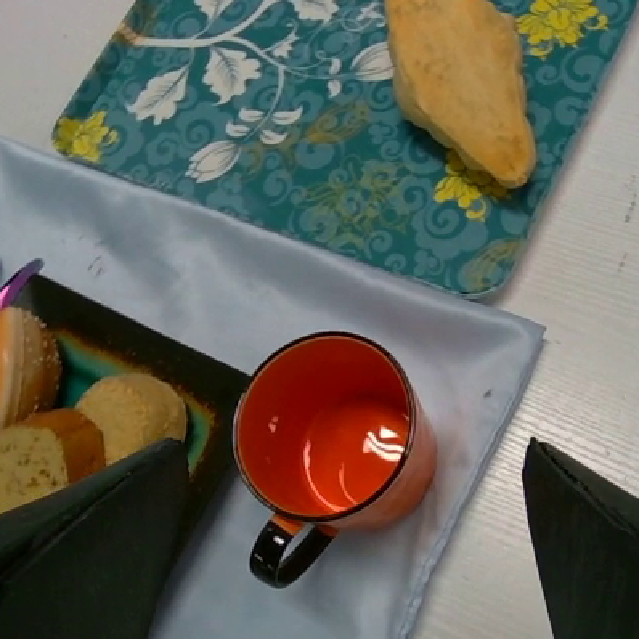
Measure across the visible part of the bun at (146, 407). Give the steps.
Real size ≈ 4.9 cm
Edges: (95, 424), (181, 396)
Size in pixels = √((181 − 95)² + (424 − 396)²) = 90 px
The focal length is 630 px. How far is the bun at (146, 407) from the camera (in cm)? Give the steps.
Depth = focal length × real size ÷ size in pixels = 630 × 4.9 ÷ 90 = 34.3 cm
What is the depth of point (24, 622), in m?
0.080
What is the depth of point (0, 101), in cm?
53.0
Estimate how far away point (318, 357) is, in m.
0.313
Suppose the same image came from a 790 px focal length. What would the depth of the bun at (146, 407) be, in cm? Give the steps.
Depth = focal length × real size ÷ size in pixels = 790 × 4.9 ÷ 90 = 43.0 cm
